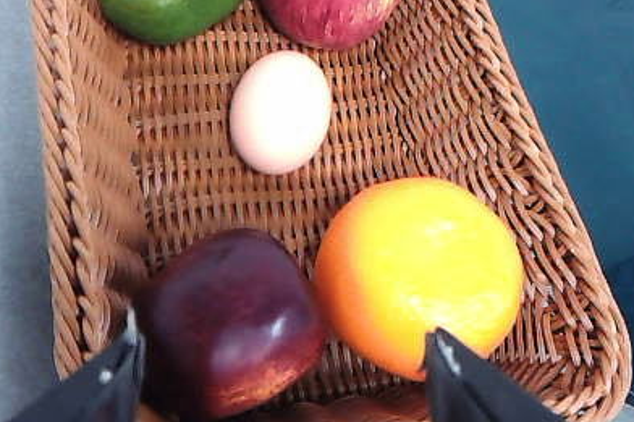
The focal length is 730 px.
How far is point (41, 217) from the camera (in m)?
0.315
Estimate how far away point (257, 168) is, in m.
0.317
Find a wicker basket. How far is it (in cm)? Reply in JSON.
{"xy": [146, 178], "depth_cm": 32.0}
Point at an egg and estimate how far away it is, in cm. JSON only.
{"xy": [282, 96], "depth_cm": 30.8}
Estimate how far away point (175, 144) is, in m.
0.330
